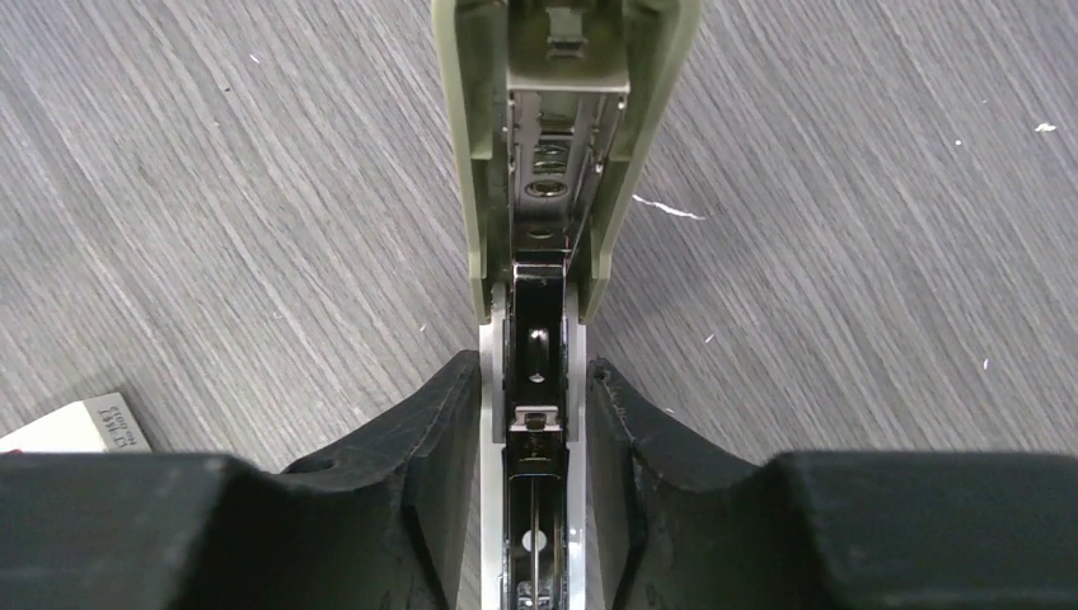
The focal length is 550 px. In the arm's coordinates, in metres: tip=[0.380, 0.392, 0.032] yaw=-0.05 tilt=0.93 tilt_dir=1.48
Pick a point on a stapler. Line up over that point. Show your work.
Stapler: pixel (535, 420)
Going straight down, the gripper lands at: (530, 369)
Offset right in the image: about 0.001 m
Offset up in the image: about -0.011 m
Image right, in the arm's axes = (cos(yaw), sin(yaw)) = (cos(-0.05), sin(-0.05)) = (0.999, -0.050)
Image up, in the arm's axes = (-sin(yaw), cos(yaw)) = (0.050, 0.999)
Move = offset right * image right + offset up * image up = 0.001 * (0.999, -0.050) + (-0.011) * (0.050, 0.999) = (0.000, -0.011) m
Goal = tip + move = (0.380, 0.392) + (0.000, -0.011) = (0.380, 0.381) m
Length of the move = sqrt(0.000^2 + (-0.011)^2) = 0.011 m
Lined up already (within 0.02 m)? 0.011 < 0.02, so yes
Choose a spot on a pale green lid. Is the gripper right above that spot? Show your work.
Pale green lid: pixel (566, 127)
Going straight down, the gripper lands at: (530, 369)
Offset right in the image: about 0.001 m
Offset up in the image: about 0.037 m
Image right, in the arm's axes = (cos(yaw), sin(yaw)) = (cos(-0.05), sin(-0.05)) = (0.999, -0.050)
Image up, in the arm's axes = (-sin(yaw), cos(yaw)) = (0.050, 0.999)
Move = offset right * image right + offset up * image up = 0.001 * (0.999, -0.050) + 0.037 * (0.050, 0.999) = (0.003, 0.037) m
Goal = tip + move = (0.380, 0.392) + (0.003, 0.037) = (0.383, 0.429) m
Length of the move = sqrt(0.003^2 + 0.037^2) = 0.037 m
Lined up (within 0.02 m)? 0.037 >= 0.02, so no
